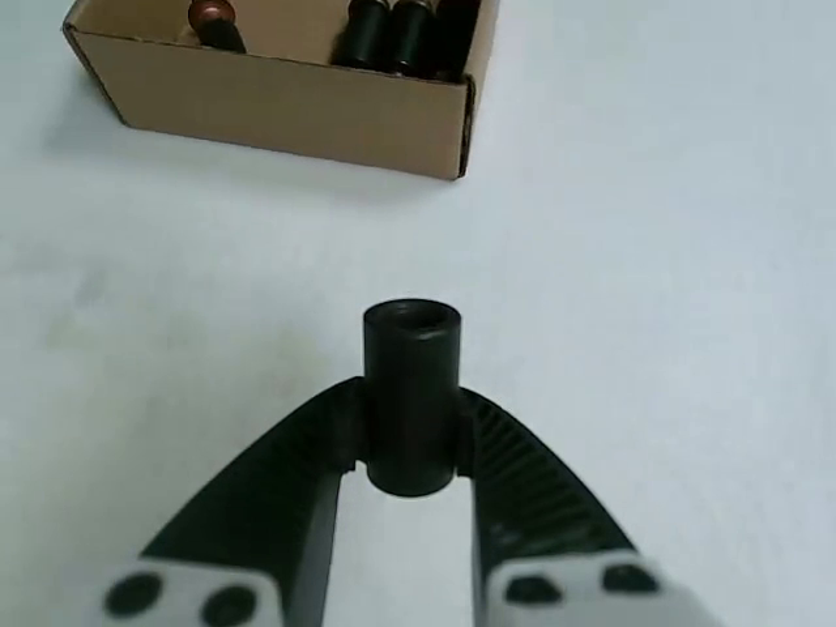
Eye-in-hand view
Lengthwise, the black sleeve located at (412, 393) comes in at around 4.2 cm.
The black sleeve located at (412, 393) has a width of 2.1 cm.
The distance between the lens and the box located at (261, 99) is 22.7 cm.
